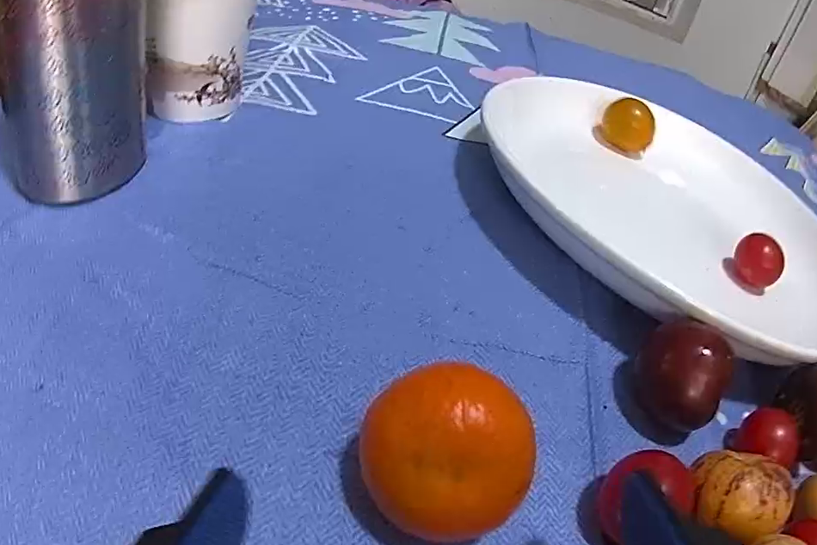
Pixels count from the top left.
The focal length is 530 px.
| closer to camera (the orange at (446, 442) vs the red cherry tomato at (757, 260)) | orange |
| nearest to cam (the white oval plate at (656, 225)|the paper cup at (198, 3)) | paper cup |
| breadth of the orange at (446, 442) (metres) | 0.042 |
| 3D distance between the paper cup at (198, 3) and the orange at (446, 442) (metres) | 0.234 |
